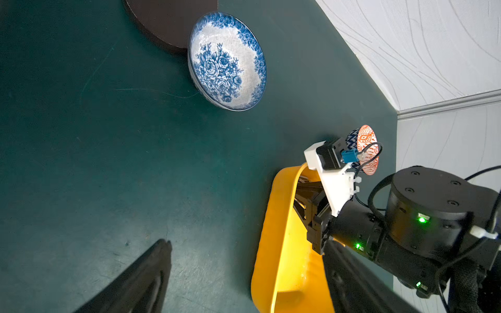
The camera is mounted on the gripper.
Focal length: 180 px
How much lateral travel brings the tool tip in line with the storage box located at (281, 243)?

right by 0.045 m

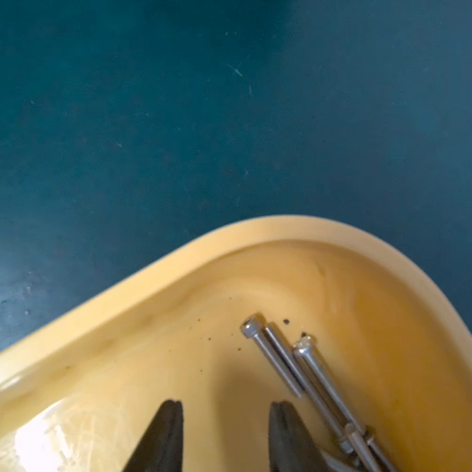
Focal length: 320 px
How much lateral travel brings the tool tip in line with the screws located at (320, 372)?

right by 0.043 m

